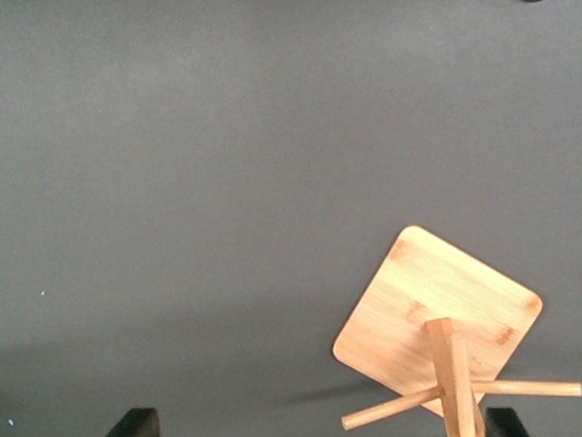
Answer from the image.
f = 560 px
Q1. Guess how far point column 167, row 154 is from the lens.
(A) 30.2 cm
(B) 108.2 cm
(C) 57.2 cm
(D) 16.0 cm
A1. C

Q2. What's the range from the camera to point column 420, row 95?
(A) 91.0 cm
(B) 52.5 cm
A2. B

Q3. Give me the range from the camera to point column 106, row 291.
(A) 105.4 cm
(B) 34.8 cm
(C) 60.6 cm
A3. C

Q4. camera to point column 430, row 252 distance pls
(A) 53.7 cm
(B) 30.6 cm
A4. A

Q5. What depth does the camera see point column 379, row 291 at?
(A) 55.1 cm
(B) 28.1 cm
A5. A

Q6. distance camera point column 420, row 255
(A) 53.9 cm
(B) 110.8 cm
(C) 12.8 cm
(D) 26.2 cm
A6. A

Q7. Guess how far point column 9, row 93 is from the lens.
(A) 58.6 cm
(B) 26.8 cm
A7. A

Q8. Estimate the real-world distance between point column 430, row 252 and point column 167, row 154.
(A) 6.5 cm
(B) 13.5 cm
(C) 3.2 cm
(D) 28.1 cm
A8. D

